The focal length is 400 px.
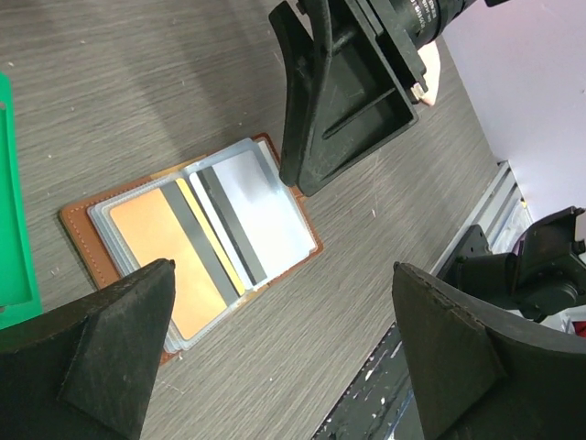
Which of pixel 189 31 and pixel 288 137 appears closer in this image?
pixel 288 137

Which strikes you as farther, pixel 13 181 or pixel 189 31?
pixel 189 31

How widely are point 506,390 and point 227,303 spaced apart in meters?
0.196

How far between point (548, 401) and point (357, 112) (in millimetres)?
189

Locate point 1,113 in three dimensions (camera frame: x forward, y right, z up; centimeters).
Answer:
(17.4, -13.0, 4.8)

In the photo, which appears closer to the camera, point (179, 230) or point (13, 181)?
point (13, 181)

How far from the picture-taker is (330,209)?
1.163ft

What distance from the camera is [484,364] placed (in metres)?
0.080

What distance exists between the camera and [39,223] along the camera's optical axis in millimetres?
203

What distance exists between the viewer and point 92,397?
87mm

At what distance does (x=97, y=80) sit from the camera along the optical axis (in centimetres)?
24.0

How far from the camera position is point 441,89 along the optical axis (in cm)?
56.4

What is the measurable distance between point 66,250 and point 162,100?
117 millimetres

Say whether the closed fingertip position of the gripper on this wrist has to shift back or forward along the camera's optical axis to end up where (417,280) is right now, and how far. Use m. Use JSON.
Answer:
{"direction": "back", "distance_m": 0.029}

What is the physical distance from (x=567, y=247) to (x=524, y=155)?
35.8cm

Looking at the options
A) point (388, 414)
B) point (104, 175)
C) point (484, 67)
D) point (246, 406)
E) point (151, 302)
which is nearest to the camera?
point (151, 302)

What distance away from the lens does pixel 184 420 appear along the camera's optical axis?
231mm

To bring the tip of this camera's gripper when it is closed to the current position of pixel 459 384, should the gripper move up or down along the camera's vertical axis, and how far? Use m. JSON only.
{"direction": "down", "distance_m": 0.020}

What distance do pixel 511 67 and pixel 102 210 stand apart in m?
0.629

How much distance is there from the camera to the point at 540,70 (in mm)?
584

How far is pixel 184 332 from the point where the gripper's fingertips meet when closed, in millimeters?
106

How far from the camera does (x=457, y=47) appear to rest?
626 millimetres

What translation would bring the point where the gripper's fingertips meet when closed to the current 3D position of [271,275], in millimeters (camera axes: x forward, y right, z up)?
(129, -11, -20)

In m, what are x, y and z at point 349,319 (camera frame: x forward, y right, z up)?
(0.340, 0.048, -0.085)

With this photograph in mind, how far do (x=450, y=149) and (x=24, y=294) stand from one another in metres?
0.515

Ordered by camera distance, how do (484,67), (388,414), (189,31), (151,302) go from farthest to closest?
(484,67)
(388,414)
(189,31)
(151,302)

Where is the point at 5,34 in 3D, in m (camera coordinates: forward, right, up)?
(0.211, -0.156, 0.100)
